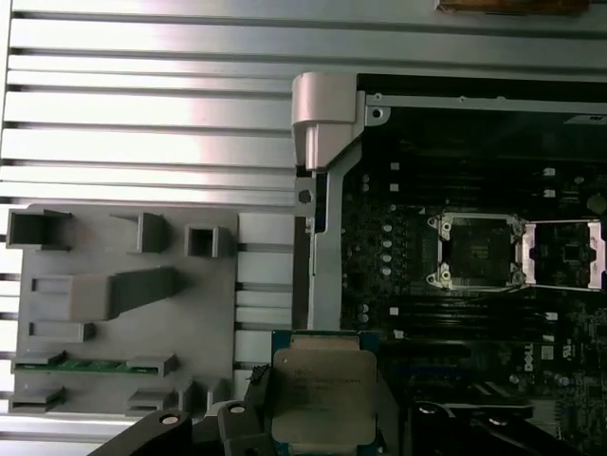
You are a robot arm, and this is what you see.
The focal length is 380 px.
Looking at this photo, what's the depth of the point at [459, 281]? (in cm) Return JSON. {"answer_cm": 36}
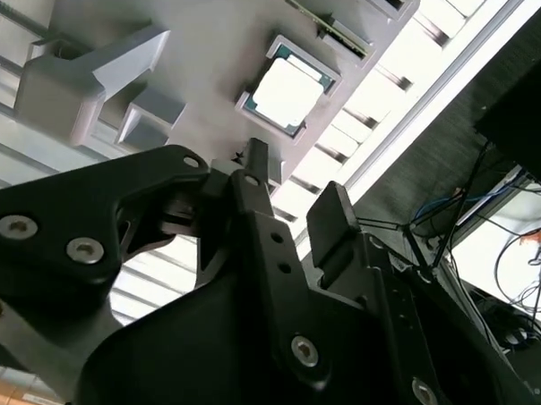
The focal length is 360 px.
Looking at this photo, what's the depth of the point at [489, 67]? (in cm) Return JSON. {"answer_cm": 106}
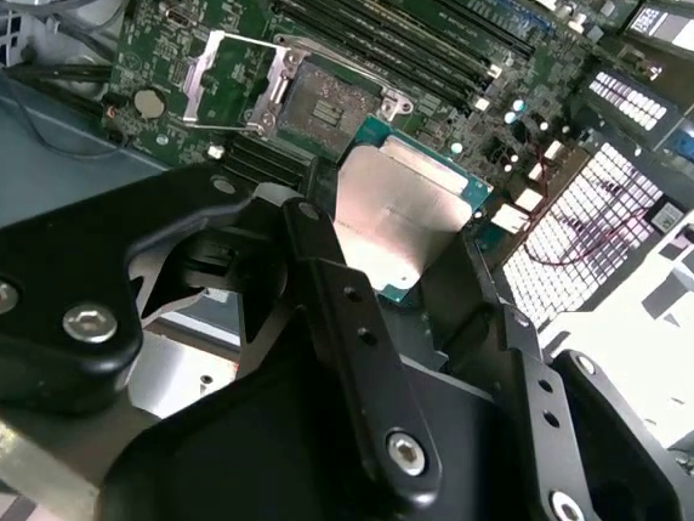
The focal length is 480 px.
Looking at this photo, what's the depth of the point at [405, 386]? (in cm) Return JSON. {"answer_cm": 7}
